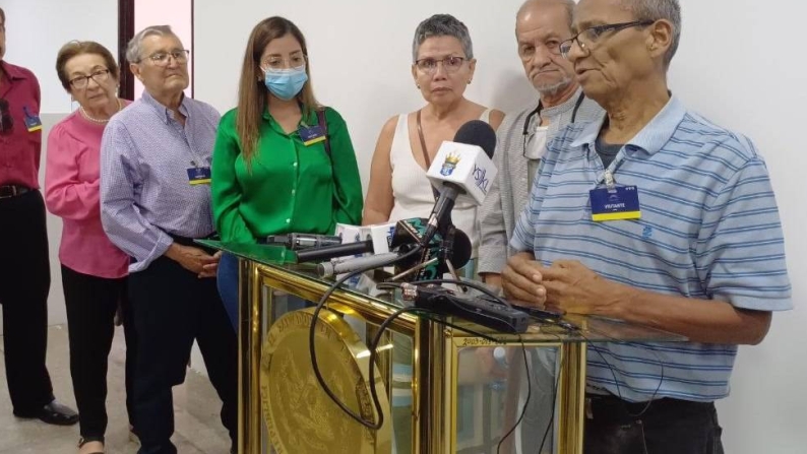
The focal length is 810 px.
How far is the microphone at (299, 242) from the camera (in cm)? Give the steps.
Edge pixels: (267, 243), (338, 237)
True size parallel to the image plane ≈ 13.9 cm
Size in the image = √((338 − 267)² + (243 − 237)²) = 71 px
Distance from the camera = focal length × true size / size in the image = 810 × 13.9 / 71 = 158.6 cm
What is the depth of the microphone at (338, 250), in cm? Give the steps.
Edge pixels: (296, 257), (372, 247)
True size parallel to the image plane ≈ 13.2 cm
Size in the image = √((372 − 296)² + (257 − 247)²) = 77 px
Distance from the camera = focal length × true size / size in the image = 810 × 13.2 / 77 = 138.9 cm
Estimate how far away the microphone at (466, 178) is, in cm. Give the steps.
Edge pixels: (486, 122), (425, 244)
True size parallel to the image plane ≈ 22.4 cm
Size in the image = √((486 − 425)² + (244 − 122)²) = 136 px
Distance from the camera = focal length × true size / size in the image = 810 × 22.4 / 136 = 133.4 cm
